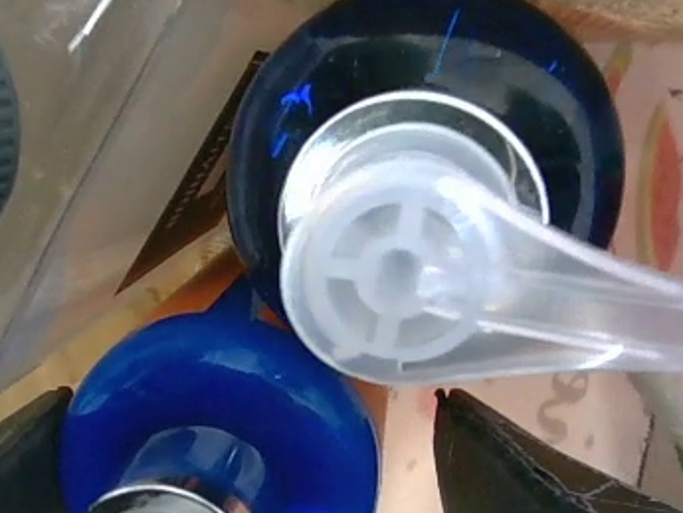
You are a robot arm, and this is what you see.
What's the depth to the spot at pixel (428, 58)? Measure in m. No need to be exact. The spot at pixel (428, 58) lies at roughly 0.10 meters from the camera.
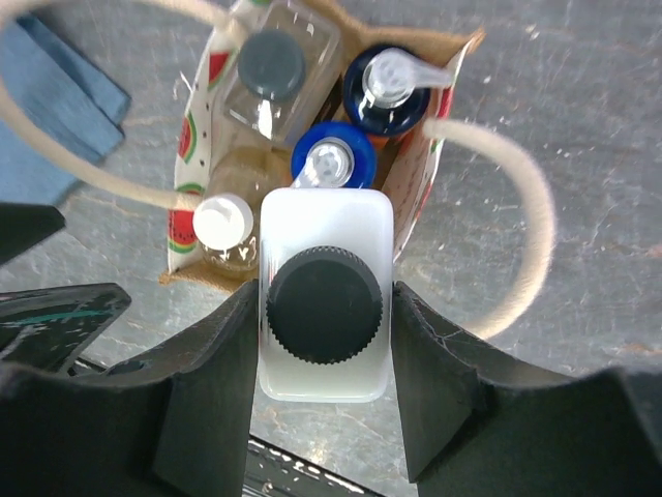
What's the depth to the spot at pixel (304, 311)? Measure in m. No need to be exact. The spot at pixel (304, 311) lies at roughly 0.12 meters from the camera.
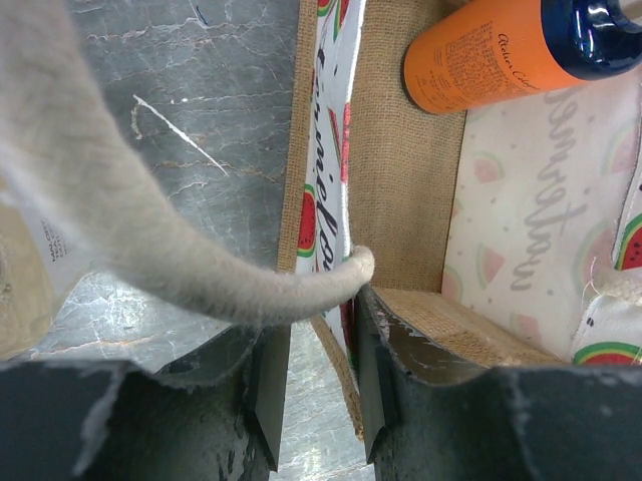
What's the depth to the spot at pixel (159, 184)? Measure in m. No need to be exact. The spot at pixel (159, 184) lies at roughly 0.24 meters from the camera.
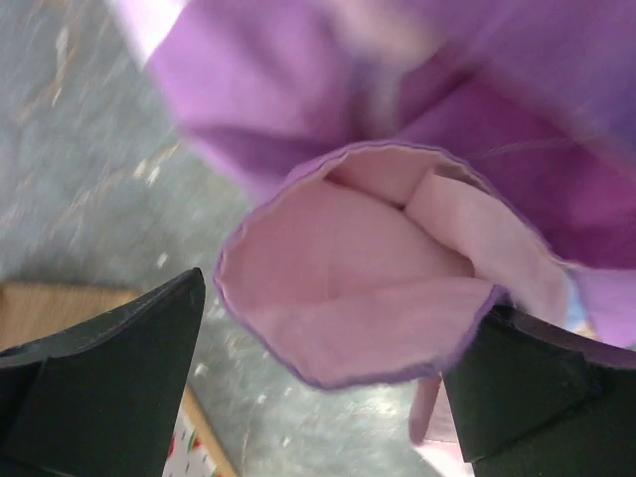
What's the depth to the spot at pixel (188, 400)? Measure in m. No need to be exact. The spot at pixel (188, 400) lies at roughly 0.28 meters from the camera.
